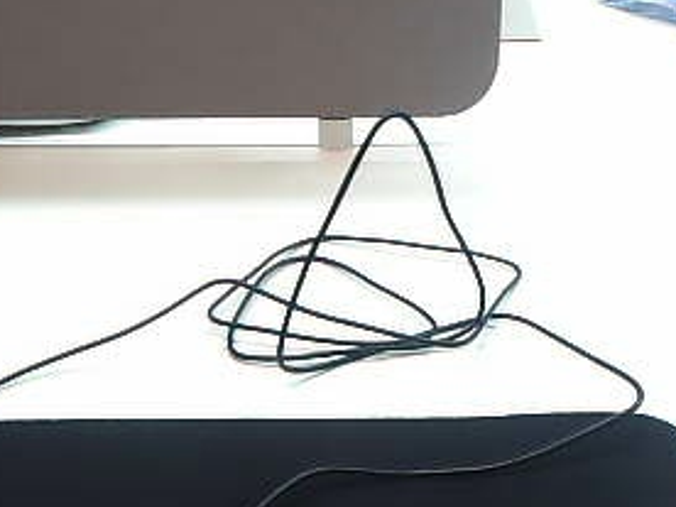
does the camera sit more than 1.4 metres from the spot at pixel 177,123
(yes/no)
no
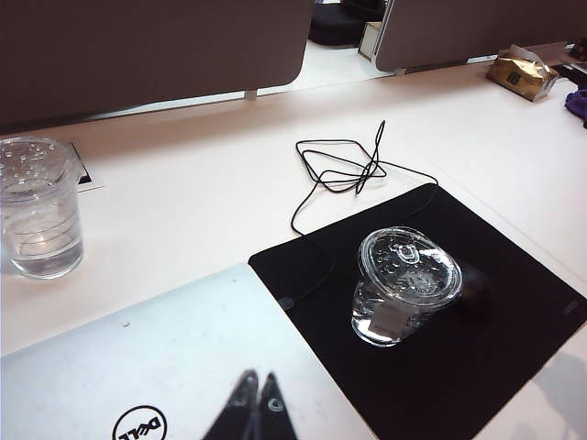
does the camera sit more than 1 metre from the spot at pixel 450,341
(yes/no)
no
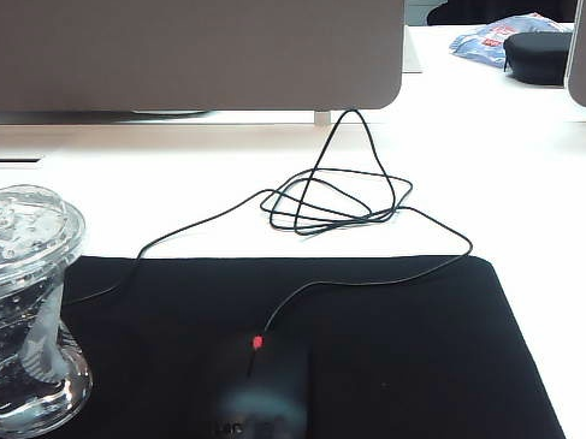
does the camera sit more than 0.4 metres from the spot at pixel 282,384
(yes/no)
no
